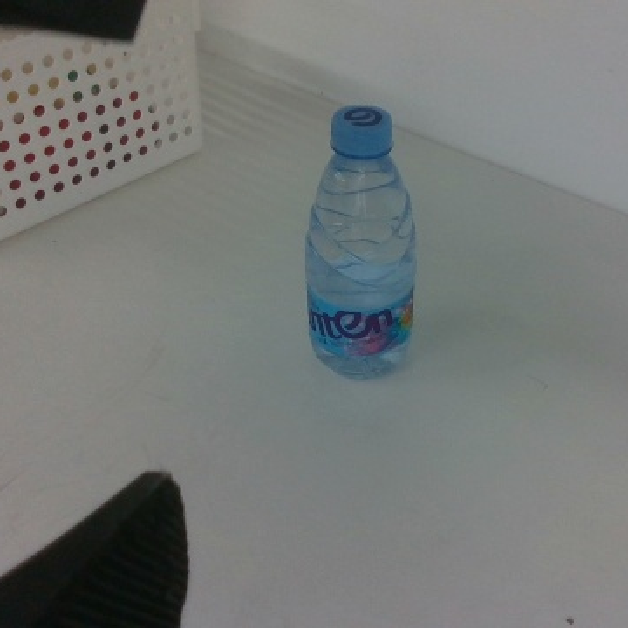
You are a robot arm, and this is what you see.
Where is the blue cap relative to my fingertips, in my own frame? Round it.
Left: 2 centimeters, up: 2 centimeters, forward: 31 centimeters

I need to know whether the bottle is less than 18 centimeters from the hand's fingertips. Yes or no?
No

